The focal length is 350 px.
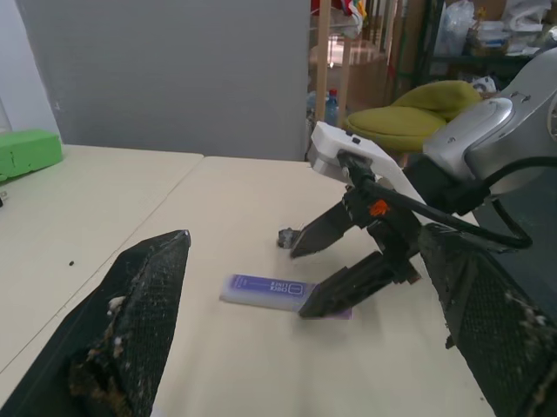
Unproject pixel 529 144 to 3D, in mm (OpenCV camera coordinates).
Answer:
(155, -39, 214)

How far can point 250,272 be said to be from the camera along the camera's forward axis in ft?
1.13

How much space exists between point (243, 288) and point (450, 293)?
0.789 feet

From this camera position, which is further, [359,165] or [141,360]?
[359,165]

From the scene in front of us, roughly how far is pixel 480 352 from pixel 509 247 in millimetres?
159

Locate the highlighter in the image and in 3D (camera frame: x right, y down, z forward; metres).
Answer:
(261, 287), at (-0.016, 0.071, 0.306)

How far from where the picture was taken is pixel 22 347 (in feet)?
0.90

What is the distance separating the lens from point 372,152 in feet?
0.70

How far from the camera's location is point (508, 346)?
65 millimetres

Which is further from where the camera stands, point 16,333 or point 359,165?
point 16,333

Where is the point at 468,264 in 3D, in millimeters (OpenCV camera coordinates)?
(43, 13, 78)

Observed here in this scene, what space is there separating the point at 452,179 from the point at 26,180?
0.62 metres

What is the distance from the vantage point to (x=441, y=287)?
89 mm

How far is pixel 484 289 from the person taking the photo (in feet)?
0.24

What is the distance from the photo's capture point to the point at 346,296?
0.812 ft

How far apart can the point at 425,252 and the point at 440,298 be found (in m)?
0.01

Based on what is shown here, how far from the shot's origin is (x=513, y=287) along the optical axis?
66mm
